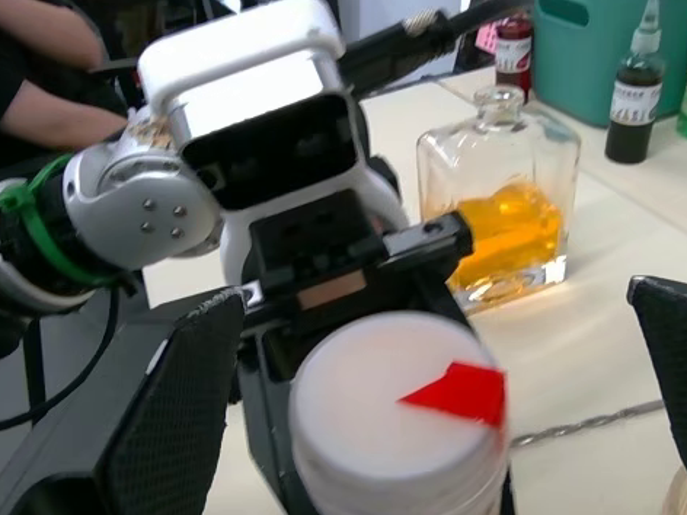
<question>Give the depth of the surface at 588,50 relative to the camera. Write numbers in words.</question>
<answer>fifty-one centimetres</answer>
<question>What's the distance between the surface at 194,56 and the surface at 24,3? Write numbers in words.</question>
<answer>one hundred five centimetres</answer>
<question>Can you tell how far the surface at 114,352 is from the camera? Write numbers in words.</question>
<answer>seven centimetres</answer>
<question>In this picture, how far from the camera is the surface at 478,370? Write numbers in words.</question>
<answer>nine centimetres</answer>
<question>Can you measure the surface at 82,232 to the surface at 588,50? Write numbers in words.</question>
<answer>forty-six centimetres</answer>
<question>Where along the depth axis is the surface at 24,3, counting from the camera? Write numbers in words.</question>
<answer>ninety-seven centimetres</answer>
